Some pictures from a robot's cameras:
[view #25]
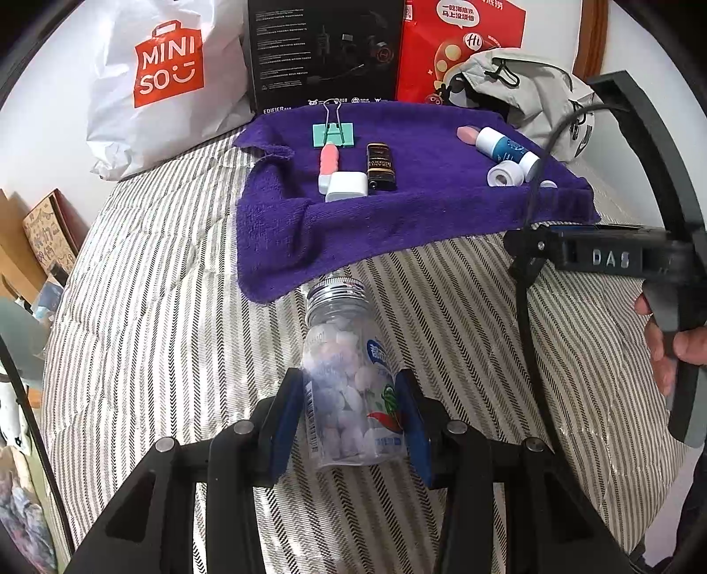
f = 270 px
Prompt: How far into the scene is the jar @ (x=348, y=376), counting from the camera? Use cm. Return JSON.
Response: {"value_cm": 9.9}

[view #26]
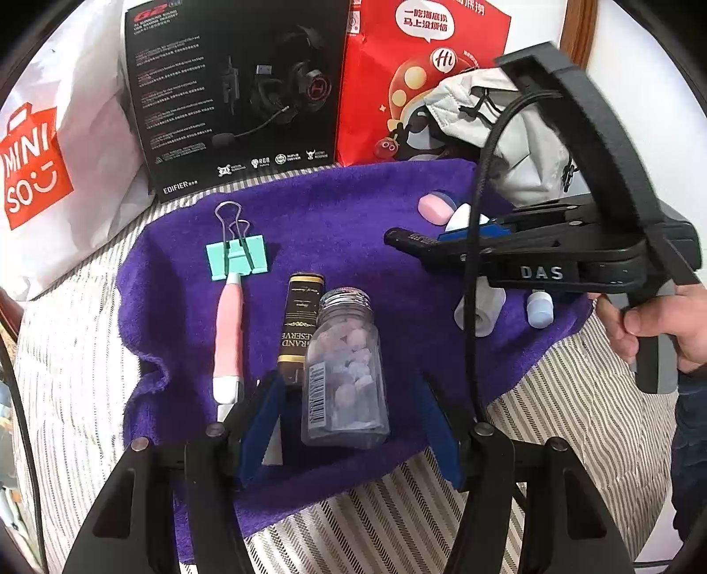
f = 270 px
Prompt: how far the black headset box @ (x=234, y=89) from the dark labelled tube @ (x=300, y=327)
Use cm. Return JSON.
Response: {"value_cm": 22.9}

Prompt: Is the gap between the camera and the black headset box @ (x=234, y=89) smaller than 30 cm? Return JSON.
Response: {"value": true}

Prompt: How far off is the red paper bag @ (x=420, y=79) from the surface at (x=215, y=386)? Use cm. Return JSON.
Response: {"value_cm": 33.4}

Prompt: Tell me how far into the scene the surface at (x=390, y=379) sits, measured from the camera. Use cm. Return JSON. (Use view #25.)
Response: {"value_cm": 10.5}

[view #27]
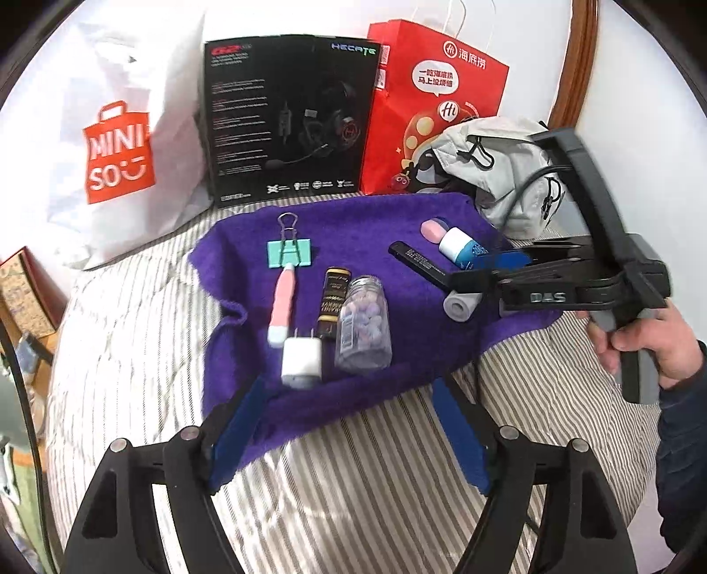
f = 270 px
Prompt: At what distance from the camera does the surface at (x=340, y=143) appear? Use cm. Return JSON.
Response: {"value_cm": 31.7}

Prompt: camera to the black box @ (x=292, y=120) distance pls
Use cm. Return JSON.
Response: {"value_cm": 26.9}

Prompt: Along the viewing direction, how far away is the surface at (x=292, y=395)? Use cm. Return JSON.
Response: {"value_cm": 15.6}

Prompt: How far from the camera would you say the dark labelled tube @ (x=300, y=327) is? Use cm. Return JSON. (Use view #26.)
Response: {"value_cm": 15.5}

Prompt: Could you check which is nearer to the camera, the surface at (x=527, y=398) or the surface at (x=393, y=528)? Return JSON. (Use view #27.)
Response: {"value": "surface at (x=393, y=528)"}

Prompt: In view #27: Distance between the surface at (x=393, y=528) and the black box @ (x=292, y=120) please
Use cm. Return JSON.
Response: {"value_cm": 41.2}

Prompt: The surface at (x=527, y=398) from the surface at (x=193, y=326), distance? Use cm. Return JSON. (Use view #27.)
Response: {"value_cm": 31.6}

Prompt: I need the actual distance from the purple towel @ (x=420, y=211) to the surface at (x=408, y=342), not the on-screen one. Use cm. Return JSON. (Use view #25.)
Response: {"value_cm": 7.9}

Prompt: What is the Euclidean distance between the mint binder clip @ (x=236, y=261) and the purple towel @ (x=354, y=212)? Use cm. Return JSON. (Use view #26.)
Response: {"value_cm": 11.3}

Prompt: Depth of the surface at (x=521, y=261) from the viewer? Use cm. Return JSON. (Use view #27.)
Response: {"value_cm": 20.7}

